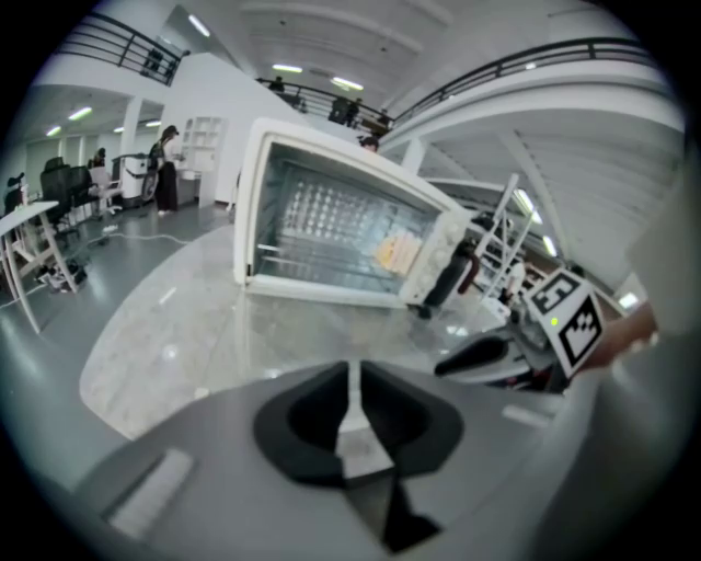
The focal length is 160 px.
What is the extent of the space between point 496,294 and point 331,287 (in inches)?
174.45

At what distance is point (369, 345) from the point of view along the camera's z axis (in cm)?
26.6

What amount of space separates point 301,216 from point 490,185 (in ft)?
5.66

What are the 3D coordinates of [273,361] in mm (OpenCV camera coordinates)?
(-100, 103, 187)

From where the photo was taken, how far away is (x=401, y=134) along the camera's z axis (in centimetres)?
274.1

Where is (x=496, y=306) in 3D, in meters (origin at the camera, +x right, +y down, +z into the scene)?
(1.921, 0.340, 1.761)

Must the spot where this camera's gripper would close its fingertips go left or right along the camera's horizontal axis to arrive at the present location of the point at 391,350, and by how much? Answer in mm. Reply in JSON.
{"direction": "right", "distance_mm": 62}

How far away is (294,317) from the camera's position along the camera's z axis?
26.4 centimetres

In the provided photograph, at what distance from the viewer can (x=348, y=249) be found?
0.54 metres

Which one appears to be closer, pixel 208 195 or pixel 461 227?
pixel 461 227

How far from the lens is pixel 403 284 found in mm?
377

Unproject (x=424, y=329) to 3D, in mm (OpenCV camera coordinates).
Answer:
(171, 114, 361)

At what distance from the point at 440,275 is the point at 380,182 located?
1.013 ft

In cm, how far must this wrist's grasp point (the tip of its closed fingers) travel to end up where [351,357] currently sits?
13.9

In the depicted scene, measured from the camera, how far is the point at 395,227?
0.43 meters

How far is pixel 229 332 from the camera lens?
19.4 centimetres

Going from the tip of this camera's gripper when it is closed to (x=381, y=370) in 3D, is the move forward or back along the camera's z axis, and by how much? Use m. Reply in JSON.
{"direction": "back", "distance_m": 0.022}

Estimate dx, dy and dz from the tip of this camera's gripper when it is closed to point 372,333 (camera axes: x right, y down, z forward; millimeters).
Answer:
(31, 44, 183)

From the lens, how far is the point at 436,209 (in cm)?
28.8

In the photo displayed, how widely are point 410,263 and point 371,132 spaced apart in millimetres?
5271

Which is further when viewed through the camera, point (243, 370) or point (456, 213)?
point (456, 213)

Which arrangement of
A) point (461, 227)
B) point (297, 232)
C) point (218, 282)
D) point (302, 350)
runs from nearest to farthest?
point (302, 350) → point (218, 282) → point (461, 227) → point (297, 232)

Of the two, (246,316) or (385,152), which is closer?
(246,316)

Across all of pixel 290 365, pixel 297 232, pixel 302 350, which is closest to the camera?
pixel 290 365

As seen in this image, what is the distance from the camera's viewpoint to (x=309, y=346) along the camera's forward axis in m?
0.23

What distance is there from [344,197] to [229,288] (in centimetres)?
38.1

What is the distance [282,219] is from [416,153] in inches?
123.23
